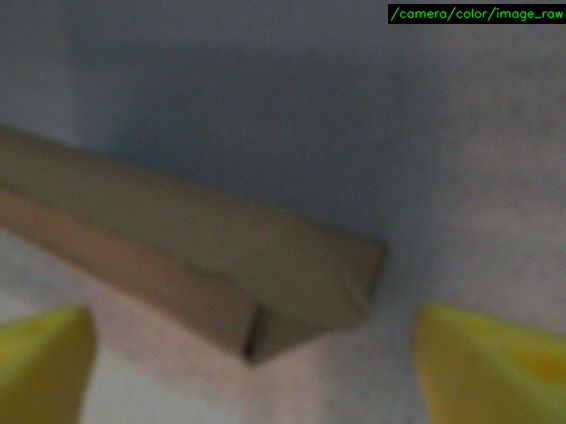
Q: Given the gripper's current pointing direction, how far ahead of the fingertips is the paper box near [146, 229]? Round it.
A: Estimated 2 inches.
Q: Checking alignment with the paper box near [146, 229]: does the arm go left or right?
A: Left, I think.
